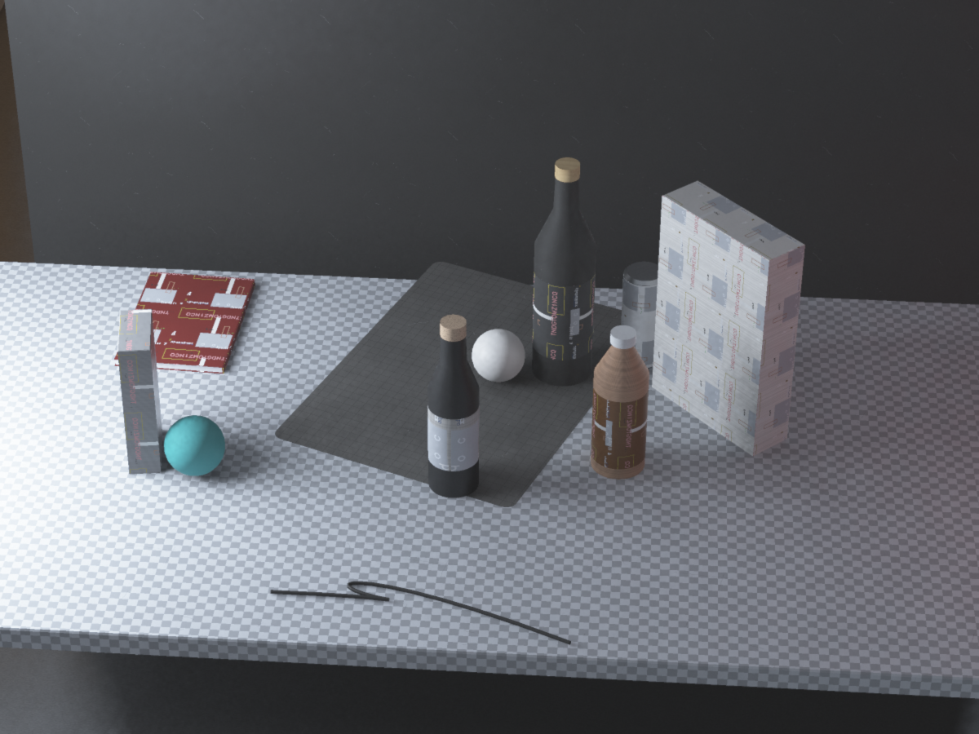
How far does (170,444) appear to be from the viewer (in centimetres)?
297.3

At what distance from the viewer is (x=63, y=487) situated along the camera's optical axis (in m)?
2.990

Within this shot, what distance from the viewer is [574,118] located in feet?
11.570

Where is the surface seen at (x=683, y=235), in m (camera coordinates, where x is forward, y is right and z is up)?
(2.998, 0.231, 0.157)

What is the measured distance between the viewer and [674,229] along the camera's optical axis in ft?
9.869

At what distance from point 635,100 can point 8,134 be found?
193.7 cm

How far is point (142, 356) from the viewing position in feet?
9.563

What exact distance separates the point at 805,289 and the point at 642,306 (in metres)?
0.592

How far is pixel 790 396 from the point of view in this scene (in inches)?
119.64

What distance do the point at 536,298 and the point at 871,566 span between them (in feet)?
1.788

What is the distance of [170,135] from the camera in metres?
3.589

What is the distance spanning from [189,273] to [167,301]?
8.6 centimetres

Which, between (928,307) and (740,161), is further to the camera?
(740,161)

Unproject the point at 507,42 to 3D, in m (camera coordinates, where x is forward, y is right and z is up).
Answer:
(3.465, 0.025, 0.447)

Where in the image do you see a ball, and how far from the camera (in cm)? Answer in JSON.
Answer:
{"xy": [498, 355], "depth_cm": 312.7}

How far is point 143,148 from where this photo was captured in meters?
3.604

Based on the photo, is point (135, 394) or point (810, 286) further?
point (810, 286)

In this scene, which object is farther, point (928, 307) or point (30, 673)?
point (30, 673)
